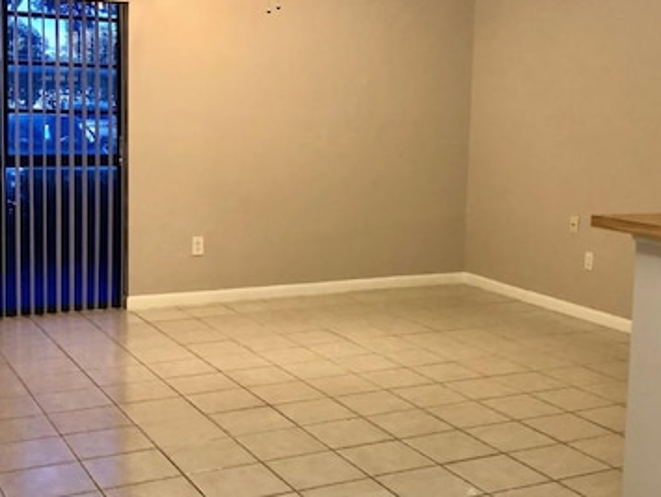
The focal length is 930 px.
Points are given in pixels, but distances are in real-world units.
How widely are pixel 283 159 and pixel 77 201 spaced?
1.33m

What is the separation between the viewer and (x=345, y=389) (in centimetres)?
425

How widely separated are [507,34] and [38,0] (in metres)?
2.99

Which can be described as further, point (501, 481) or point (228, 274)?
point (228, 274)

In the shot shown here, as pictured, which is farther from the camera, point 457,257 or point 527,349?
point 457,257

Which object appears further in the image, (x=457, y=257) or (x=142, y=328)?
(x=457, y=257)

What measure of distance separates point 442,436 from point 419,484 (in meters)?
0.50

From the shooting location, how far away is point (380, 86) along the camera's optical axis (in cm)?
626

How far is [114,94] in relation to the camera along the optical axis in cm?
552

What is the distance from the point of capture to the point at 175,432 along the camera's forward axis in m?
3.65

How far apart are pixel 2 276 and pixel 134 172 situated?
37.8 inches

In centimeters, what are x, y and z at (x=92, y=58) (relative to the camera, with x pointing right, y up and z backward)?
(-139, 111, -544)

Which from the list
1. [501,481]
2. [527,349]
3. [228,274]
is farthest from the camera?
[228,274]

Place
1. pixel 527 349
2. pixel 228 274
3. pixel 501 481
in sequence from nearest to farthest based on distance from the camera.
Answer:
pixel 501 481 < pixel 527 349 < pixel 228 274

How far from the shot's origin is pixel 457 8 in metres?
6.40

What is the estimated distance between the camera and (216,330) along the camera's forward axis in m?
5.29

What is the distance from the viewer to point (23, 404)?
13.0ft

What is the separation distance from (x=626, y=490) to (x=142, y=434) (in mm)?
1825

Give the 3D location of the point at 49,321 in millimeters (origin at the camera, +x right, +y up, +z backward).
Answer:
(-1622, -418, -5423)

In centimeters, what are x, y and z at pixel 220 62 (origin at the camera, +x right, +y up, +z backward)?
(-68, 115, -572)

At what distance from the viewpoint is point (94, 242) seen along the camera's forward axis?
5611 mm

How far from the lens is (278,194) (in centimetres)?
604

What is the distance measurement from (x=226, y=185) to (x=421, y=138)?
147cm
